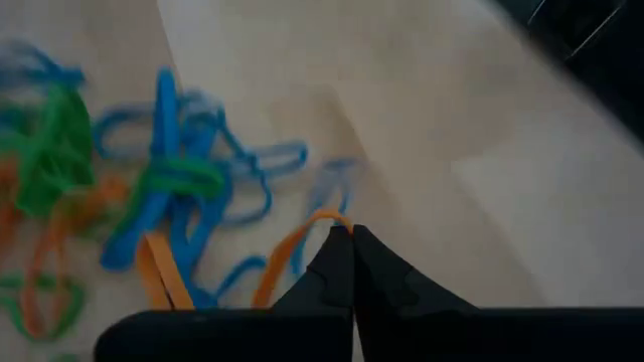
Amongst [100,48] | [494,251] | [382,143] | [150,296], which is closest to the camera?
[150,296]

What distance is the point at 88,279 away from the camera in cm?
14.5

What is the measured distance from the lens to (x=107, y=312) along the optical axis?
0.14m

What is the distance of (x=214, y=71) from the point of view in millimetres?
209

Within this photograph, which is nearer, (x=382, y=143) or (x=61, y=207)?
(x=61, y=207)

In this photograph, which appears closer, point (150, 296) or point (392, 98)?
point (150, 296)

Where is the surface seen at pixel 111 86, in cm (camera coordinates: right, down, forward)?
(-13.0, -5.9, 19.8)

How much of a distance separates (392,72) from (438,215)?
0.342 ft

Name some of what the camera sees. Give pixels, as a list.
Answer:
- orange band (276, 263)

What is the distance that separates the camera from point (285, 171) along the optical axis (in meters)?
0.18

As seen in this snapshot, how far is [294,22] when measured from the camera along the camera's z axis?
9.31 inches

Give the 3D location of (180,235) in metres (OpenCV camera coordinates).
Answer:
(-0.069, 0.025, 0.156)

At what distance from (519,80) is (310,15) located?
0.16 m

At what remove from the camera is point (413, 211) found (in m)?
0.17

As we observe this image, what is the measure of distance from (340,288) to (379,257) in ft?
0.06

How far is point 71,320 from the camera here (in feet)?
0.45

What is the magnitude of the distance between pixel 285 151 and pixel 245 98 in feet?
0.15

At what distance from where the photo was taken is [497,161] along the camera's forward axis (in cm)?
19.0
